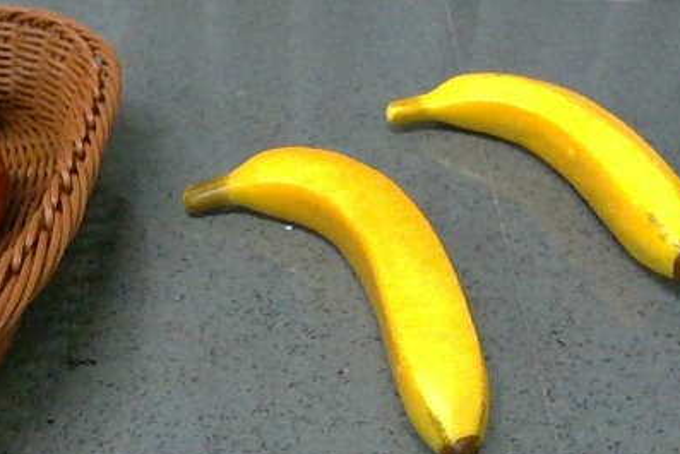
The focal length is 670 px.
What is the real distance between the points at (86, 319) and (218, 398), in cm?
8.2
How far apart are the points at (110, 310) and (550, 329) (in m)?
0.195
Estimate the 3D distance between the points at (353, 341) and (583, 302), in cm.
10.8
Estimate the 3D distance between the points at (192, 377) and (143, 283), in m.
0.061
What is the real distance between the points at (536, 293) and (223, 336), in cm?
14.6
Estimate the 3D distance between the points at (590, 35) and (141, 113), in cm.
38.2
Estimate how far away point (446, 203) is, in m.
0.366
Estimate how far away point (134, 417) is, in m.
0.257
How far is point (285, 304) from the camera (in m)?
0.304
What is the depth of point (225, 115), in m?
0.447
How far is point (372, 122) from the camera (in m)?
0.434
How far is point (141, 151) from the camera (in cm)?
41.4
